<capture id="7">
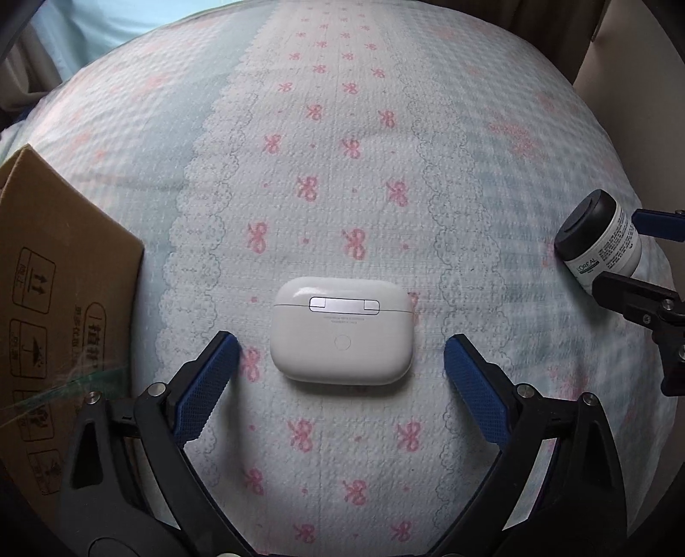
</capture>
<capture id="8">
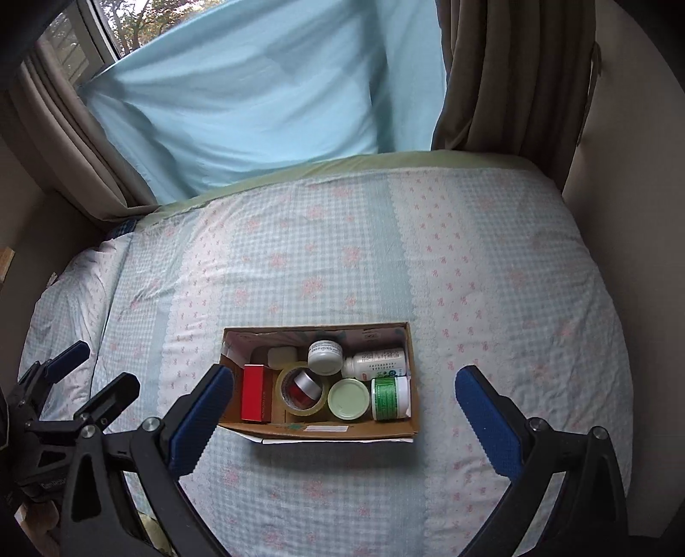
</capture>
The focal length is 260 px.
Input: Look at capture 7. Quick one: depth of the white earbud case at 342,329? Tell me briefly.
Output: Roughly 3.8 inches.
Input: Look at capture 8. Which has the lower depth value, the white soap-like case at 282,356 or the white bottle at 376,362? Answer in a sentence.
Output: I'd say the white bottle.
